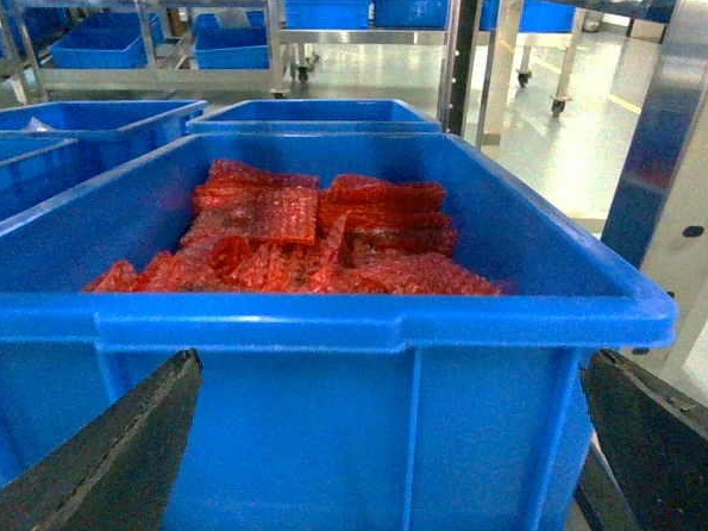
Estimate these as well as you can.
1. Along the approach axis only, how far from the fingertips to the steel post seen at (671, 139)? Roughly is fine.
20 centimetres
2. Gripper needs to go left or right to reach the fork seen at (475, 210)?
No fork in view
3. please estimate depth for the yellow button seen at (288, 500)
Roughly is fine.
Not in this picture
